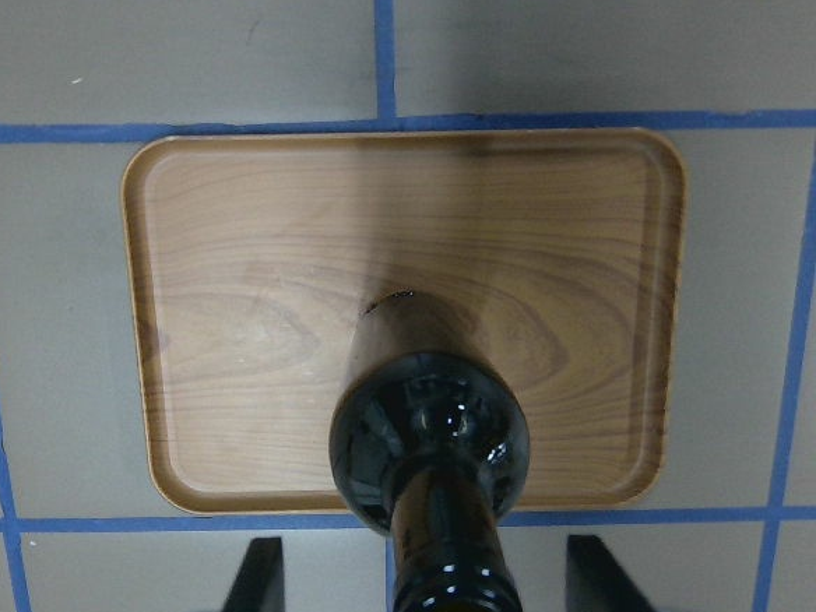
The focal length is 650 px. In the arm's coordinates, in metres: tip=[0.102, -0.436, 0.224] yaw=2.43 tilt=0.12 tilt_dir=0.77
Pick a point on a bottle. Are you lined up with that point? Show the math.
Bottle: pixel (429, 450)
Spot straight below the gripper: (422, 565)
Error right in the image ≈ 0.005 m
Error up in the image ≈ 0.012 m
Image right, in the arm's axes = (cos(yaw), sin(yaw)) = (cos(2.43), sin(2.43)) = (-0.757, 0.653)
Image up, in the arm's axes = (-sin(yaw), cos(yaw)) = (-0.653, -0.757)
Move = error right * image right + error up * image up = 0.005 * (-0.757, 0.653) + 0.012 * (-0.653, -0.757) = (-0.012, -0.006) m
New position = tip + move = (0.102, -0.436) + (-0.012, -0.006) = (0.090, -0.442) m
Distance to move = sqrt((-0.012)^2 + (-0.006)^2) = 0.013 m
Lined up (within 0.02 m)? 0.013 < 0.02, so yes
